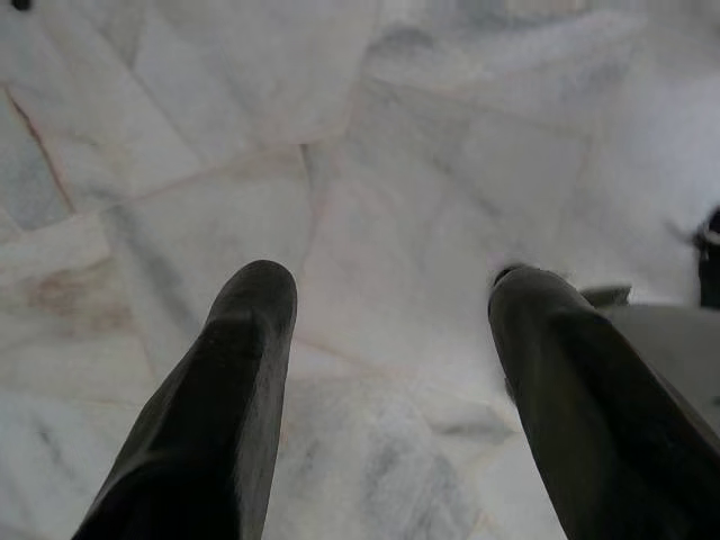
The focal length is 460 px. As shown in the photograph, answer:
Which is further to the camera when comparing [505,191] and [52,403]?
[52,403]

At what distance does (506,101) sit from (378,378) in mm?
416

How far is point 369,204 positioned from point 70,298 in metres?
0.517

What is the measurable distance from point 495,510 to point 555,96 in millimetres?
580

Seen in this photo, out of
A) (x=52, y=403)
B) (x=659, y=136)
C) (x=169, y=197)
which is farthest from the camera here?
(x=52, y=403)

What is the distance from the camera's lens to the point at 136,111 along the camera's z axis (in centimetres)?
67.6

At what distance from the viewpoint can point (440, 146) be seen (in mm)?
612

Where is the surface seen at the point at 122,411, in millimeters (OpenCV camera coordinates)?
(-408, 236, 775)

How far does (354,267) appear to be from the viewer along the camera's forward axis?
2.136 ft

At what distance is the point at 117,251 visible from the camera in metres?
0.714

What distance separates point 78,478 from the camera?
825 millimetres

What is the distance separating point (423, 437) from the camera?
66.8 centimetres

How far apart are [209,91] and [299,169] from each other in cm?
17.2

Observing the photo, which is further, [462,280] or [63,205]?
[63,205]

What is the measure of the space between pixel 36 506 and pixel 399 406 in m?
0.719

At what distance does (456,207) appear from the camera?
61.9 centimetres

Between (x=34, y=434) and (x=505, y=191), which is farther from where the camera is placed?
(x=34, y=434)

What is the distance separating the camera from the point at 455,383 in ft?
2.130

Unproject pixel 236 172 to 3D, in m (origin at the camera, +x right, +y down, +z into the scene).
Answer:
(-0.182, -0.143, 0.661)

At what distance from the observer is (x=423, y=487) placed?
0.679m

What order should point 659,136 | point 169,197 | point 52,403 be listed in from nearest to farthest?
point 659,136
point 169,197
point 52,403

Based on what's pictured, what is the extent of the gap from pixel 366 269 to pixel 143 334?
37.8cm

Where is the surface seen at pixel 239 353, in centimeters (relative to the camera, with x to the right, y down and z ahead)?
(-1.8, 1.2, 6.6)
